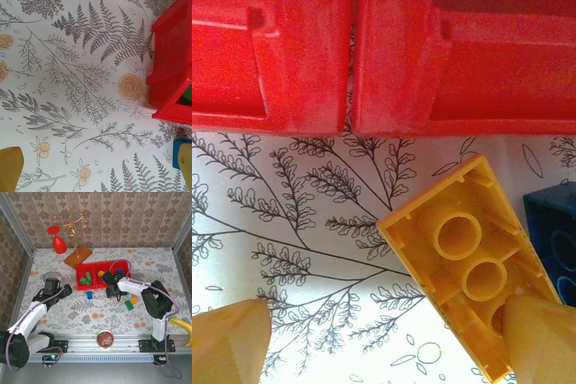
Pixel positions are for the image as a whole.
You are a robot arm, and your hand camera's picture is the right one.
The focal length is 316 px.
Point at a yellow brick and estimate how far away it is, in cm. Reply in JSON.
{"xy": [468, 258], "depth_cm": 8.9}
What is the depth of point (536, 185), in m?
0.110
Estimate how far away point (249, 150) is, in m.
0.095
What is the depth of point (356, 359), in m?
0.111
